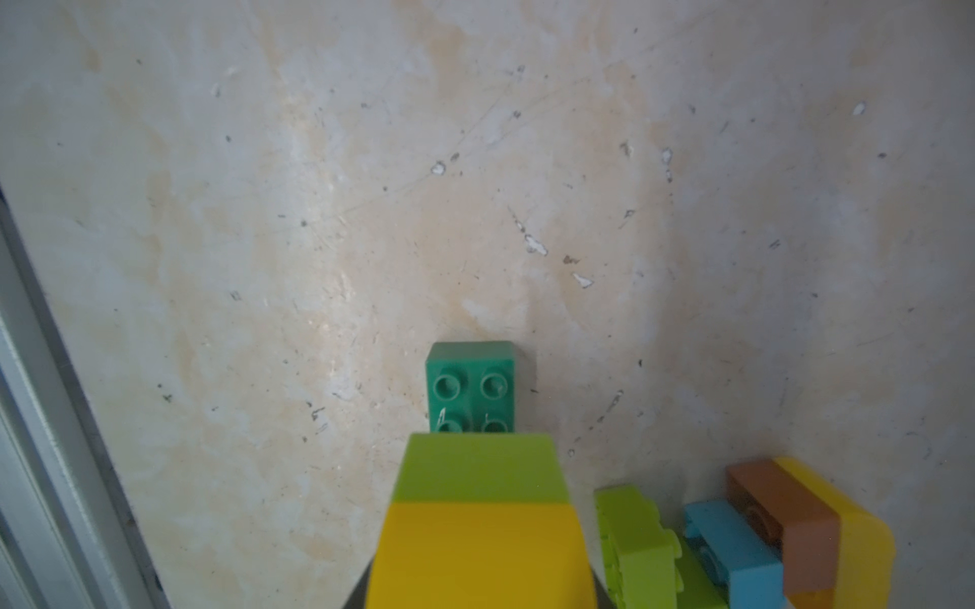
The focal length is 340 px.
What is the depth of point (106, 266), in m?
0.131
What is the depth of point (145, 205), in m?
0.125
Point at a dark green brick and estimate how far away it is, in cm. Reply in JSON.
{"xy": [472, 387], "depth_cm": 12.2}
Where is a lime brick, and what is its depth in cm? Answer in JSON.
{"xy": [477, 469], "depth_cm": 7.2}
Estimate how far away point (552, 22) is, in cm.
11.0
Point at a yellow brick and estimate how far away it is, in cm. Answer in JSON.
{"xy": [480, 552], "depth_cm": 5.8}
